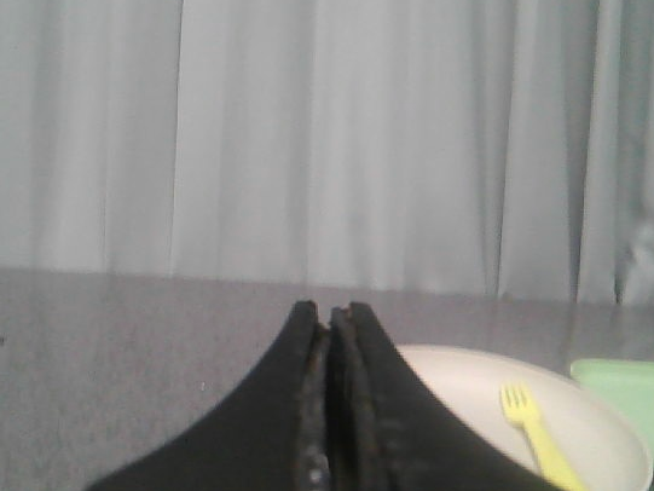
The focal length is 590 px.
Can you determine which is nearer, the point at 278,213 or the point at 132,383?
the point at 132,383

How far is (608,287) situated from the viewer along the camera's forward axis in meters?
0.811

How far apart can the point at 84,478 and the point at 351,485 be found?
0.326m

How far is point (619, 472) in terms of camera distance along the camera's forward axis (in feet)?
1.237

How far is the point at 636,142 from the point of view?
2.560 ft

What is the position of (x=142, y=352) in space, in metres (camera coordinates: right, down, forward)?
(-0.166, 0.096, 0.547)

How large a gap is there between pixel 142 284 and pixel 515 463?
2.462ft

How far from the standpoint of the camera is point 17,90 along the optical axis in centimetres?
75.7

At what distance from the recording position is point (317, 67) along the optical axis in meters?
0.749

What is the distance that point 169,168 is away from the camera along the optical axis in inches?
30.52

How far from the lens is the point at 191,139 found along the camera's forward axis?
766 mm

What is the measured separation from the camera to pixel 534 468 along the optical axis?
1.300 feet

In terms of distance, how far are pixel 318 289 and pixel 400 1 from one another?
385 mm

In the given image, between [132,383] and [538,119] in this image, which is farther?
[538,119]

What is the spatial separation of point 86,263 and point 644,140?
2.495 ft

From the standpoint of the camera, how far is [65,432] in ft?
1.344

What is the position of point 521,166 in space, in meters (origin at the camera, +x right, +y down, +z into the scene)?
(0.253, -0.103, 0.763)

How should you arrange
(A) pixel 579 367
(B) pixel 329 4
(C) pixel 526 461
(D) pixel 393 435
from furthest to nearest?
(B) pixel 329 4 → (A) pixel 579 367 → (C) pixel 526 461 → (D) pixel 393 435

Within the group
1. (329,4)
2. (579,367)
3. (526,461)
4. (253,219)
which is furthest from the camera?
(253,219)

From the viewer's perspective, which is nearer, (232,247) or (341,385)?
(341,385)

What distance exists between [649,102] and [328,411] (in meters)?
0.810

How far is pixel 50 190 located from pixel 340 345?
77.1cm

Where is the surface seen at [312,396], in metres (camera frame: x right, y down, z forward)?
(-0.002, 0.022, 0.087)
